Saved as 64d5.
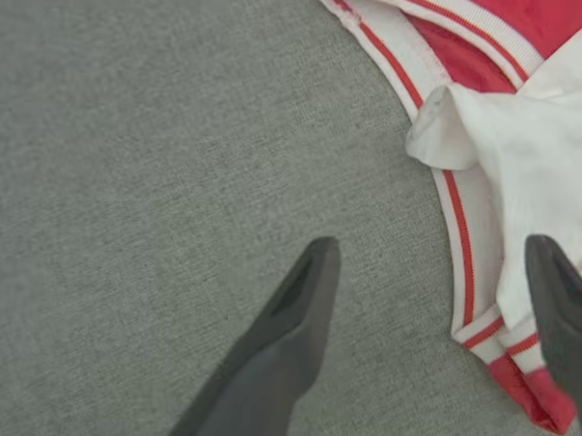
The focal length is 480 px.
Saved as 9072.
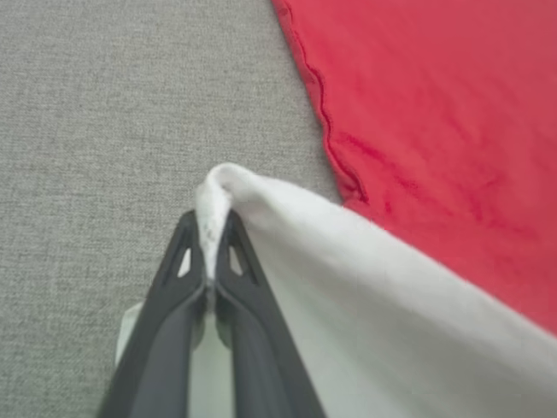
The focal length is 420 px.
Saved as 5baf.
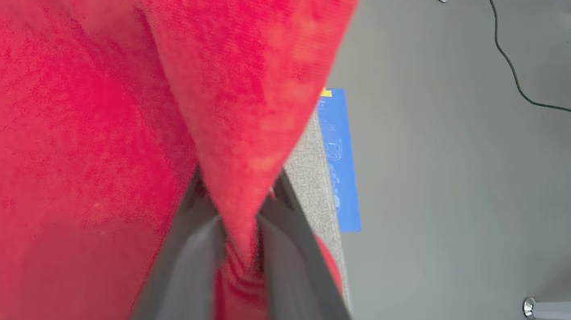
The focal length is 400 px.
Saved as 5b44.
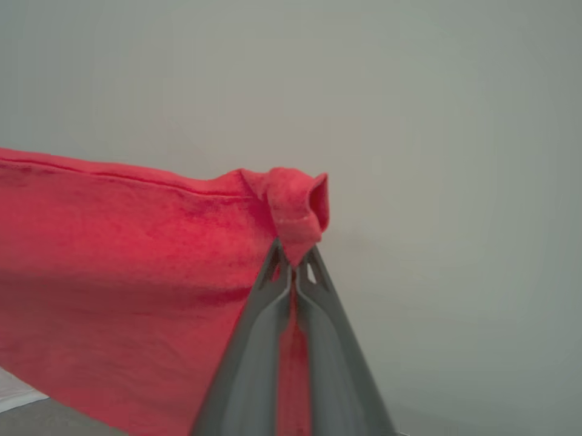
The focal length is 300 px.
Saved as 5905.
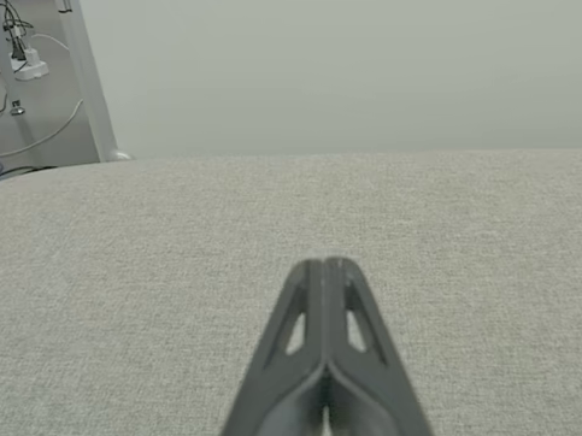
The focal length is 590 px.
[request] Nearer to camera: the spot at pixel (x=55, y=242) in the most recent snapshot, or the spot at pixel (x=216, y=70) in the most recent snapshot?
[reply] the spot at pixel (x=55, y=242) in the most recent snapshot
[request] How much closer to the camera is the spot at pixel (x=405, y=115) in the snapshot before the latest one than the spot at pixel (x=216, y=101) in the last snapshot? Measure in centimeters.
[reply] 43.5 centimetres
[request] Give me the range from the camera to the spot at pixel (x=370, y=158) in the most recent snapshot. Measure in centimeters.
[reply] about 47.5 centimetres
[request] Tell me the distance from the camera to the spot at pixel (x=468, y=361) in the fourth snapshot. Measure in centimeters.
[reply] about 38.8 centimetres
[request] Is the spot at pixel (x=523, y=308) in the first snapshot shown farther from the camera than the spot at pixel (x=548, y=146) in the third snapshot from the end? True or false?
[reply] false
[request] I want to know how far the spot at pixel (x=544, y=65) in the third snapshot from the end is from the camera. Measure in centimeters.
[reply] about 97.5 centimetres
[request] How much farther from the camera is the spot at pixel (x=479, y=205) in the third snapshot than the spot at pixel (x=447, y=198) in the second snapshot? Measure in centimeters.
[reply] 66.8 centimetres
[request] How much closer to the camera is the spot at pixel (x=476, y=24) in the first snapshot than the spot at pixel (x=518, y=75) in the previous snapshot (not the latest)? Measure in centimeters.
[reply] 8.6 centimetres
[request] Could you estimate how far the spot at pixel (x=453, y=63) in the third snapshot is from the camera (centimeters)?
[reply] about 87.7 centimetres
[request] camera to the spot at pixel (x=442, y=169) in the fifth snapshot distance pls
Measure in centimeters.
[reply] about 44.2 centimetres
